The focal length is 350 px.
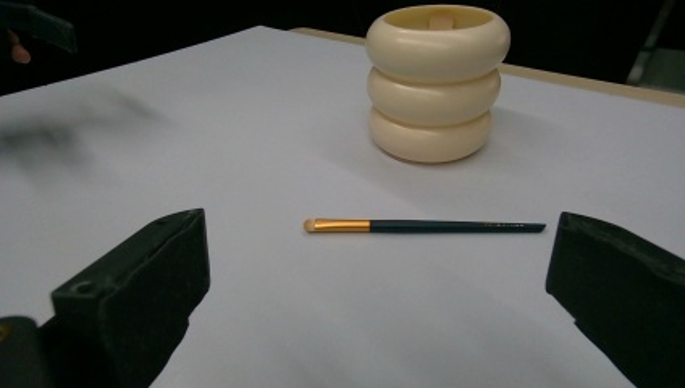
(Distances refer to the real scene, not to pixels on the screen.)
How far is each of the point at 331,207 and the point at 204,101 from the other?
0.262 meters

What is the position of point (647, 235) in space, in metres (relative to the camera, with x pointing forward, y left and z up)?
(0.204, -0.179, -0.024)

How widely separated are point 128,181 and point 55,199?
0.184 feet

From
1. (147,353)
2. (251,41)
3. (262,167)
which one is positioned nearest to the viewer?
(147,353)

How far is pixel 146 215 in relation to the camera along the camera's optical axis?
0.844 ft

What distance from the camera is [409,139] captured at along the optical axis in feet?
0.875

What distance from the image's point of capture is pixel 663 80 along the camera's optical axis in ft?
4.024

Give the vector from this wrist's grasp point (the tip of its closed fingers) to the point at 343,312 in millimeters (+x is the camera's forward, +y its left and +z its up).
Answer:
(70, 8, -55)

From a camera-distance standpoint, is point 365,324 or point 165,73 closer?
point 365,324

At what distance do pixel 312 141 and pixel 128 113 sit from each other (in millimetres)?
242

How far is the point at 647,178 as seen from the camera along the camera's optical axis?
0.244m

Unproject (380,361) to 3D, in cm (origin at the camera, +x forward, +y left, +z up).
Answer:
(16.1, -1.8, -7.7)

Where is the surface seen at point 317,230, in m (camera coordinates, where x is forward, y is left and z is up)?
(0.228, 0.016, -0.024)

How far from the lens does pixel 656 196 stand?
0.749 feet

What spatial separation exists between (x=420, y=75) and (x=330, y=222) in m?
0.115

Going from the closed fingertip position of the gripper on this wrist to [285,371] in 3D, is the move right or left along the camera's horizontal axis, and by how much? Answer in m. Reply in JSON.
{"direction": "left", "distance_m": 0.035}

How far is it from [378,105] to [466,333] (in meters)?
0.173

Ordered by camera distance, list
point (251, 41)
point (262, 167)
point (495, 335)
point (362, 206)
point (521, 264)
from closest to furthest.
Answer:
point (495, 335) → point (521, 264) → point (362, 206) → point (262, 167) → point (251, 41)

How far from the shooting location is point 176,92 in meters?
0.447

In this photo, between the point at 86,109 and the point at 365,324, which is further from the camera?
the point at 86,109

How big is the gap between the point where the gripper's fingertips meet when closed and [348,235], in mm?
115

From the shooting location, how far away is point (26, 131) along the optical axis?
39.1 cm

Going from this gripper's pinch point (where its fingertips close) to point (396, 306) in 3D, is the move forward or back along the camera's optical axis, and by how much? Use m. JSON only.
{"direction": "forward", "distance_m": 0.070}

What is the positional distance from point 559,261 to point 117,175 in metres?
0.335

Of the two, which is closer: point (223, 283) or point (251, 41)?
point (223, 283)

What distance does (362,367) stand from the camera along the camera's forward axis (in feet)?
0.521

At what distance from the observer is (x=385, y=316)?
0.178m
